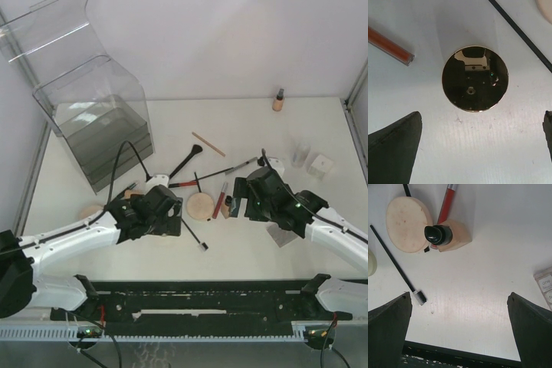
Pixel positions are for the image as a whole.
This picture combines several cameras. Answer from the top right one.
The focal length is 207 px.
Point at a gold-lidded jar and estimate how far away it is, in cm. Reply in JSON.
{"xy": [474, 78], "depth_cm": 16.8}
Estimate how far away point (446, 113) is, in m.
0.22
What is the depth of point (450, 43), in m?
0.20
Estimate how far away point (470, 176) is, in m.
0.24
